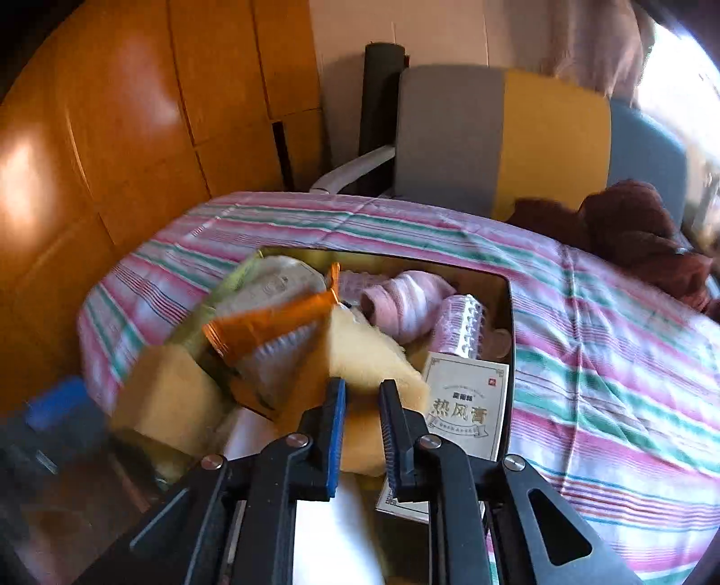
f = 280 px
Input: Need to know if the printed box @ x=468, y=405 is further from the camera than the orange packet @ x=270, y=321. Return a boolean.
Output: False
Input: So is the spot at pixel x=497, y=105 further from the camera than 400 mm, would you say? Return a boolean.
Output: True
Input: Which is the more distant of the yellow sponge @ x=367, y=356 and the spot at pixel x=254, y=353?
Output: The spot at pixel x=254, y=353
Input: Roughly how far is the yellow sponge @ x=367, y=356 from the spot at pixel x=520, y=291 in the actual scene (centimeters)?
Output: 22.2 cm
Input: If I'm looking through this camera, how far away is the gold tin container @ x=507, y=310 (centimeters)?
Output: 18.7 cm
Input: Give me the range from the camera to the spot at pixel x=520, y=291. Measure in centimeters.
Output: 26.0 cm
